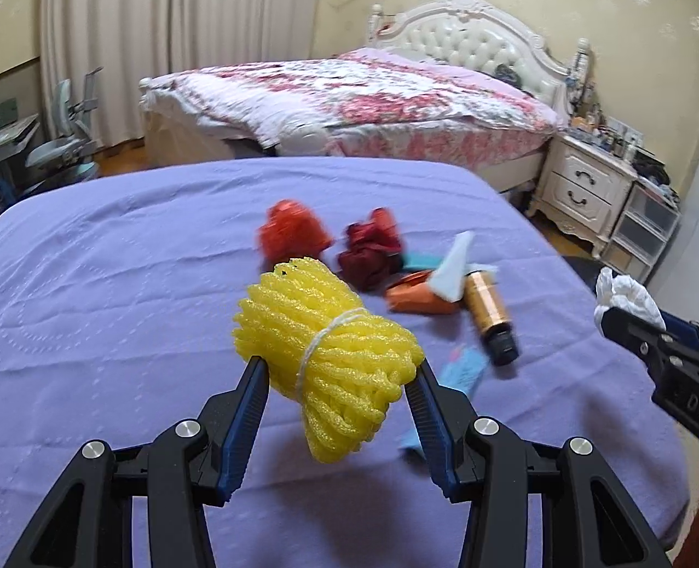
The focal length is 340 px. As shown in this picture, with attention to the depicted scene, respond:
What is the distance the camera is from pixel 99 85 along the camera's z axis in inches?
66.83

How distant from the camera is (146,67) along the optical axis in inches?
74.26

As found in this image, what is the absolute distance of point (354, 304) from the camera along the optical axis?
0.119 metres

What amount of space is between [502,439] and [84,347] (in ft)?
0.797

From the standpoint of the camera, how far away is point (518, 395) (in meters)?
0.189

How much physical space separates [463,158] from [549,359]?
0.982m

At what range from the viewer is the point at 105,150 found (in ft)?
6.908

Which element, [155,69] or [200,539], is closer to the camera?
[200,539]

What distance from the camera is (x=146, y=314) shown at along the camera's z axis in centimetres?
20.7

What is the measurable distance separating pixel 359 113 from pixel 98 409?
750 mm

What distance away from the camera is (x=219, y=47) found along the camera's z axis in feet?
7.163

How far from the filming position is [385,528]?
128 mm

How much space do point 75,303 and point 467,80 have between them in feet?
6.902

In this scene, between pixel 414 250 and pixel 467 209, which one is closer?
pixel 414 250

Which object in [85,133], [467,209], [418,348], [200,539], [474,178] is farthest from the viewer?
[85,133]

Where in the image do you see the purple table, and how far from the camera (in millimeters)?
(85,323), 190 millimeters

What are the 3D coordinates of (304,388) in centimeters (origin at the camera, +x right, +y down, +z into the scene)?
(-1.4, 3.4, 10.4)

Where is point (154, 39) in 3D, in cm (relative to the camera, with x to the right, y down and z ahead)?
(-150.6, -191.7, 176.4)
